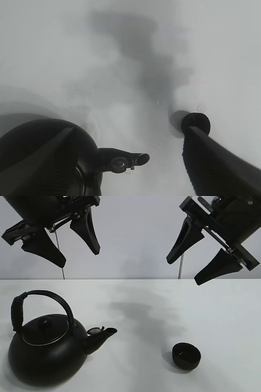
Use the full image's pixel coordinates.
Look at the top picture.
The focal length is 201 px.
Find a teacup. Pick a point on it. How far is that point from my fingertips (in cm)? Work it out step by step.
Where the fingertips would meet: at (129, 142), depth ≈ 12.1 cm
Teacup: at (196, 123), depth ≈ 37.3 cm
Forward = object depth - fingertip depth = 37.3 - 12.1 = 25.2 cm
Right of the fingertips ≈ 12.2 cm
Down from the fingertips ≈ 3.1 cm
Straight-line distance = √(forward² + right² + down²) = √(25.2² + 12.2² + 3.1²) = 28.2 cm
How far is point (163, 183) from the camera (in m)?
0.37
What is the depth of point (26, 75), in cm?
28.5
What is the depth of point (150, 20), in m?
0.36
